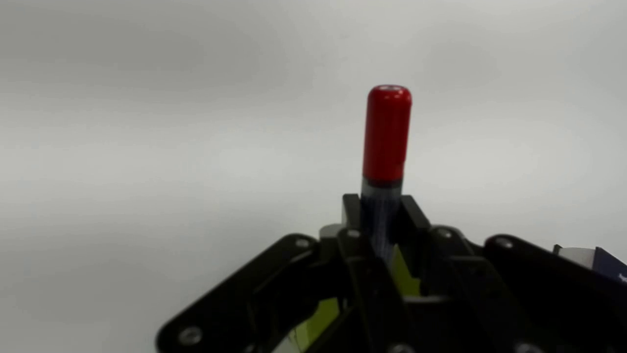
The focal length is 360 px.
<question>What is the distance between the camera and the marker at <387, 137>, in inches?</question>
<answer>It's roughly 5.6 in from the lens.</answer>
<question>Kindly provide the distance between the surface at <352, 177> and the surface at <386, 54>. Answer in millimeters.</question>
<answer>About 125 mm.</answer>
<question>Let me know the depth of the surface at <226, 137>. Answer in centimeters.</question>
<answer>Somewhere near 27.3 cm.</answer>
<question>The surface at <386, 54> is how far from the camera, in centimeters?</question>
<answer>Its depth is about 33.9 cm.</answer>
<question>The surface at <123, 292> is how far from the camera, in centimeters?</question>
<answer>The surface at <123, 292> sits about 23.3 cm away.</answer>
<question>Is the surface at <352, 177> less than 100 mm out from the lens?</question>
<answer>No.</answer>
